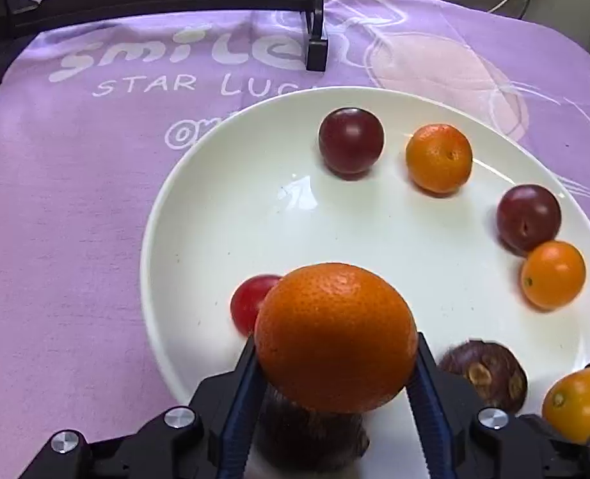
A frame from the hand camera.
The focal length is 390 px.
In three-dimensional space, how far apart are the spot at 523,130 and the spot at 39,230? 368mm.
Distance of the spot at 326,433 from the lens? 121mm.
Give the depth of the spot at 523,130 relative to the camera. 286mm.
